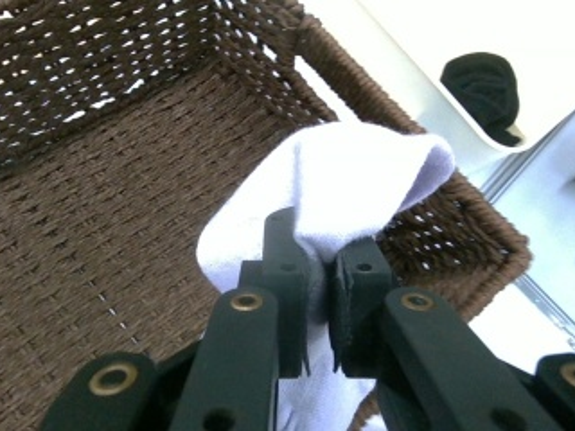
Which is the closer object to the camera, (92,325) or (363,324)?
(363,324)

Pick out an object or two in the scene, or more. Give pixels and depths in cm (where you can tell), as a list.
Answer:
- white cloth (342, 175)
- basket (27, 223): 26.5 cm

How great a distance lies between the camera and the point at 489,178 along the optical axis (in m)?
0.348

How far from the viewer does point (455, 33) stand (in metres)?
0.378

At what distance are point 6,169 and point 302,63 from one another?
0.735 ft

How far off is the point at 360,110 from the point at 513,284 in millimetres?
213

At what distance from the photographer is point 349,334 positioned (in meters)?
0.080

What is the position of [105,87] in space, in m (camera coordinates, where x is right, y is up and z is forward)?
(-0.134, 0.094, 0.280)

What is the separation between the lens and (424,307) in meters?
0.072

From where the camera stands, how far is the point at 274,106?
306 millimetres

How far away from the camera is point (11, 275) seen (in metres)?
0.254

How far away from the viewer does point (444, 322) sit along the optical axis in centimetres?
6.7

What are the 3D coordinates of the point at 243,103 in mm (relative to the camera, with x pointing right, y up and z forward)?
(-36, 92, 319)

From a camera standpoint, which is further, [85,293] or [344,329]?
[85,293]

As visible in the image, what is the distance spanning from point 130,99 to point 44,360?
0.195 m

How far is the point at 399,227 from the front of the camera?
272 millimetres

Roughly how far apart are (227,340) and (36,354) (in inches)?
9.78

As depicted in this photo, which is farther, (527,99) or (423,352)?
(527,99)
